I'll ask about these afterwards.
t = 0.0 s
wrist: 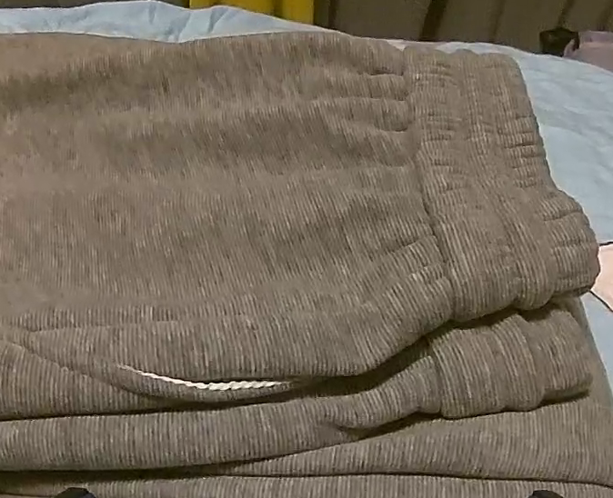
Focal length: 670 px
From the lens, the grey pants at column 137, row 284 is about 21.6 cm away.
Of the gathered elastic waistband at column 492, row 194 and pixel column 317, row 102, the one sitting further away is pixel column 317, row 102.
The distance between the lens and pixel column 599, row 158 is 36.8 cm.
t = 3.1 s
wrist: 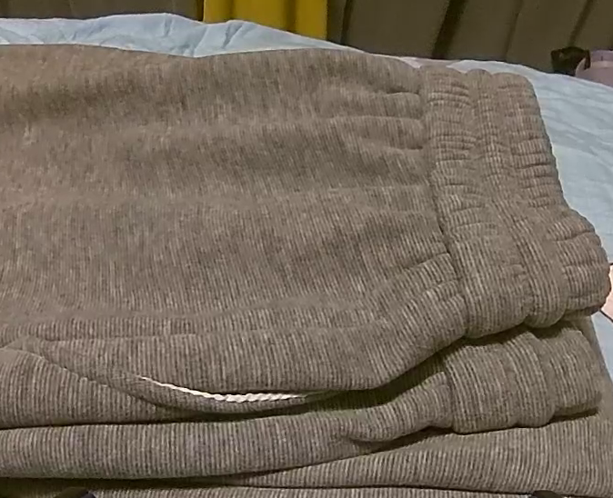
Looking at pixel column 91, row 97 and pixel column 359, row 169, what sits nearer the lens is pixel column 359, row 169.
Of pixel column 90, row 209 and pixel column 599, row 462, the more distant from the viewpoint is pixel column 90, row 209.
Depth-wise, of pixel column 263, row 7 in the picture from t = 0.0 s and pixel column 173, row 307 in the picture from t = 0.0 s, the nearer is pixel column 173, row 307 in the picture from t = 0.0 s.
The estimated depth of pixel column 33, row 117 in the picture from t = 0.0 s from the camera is 28.7 cm.
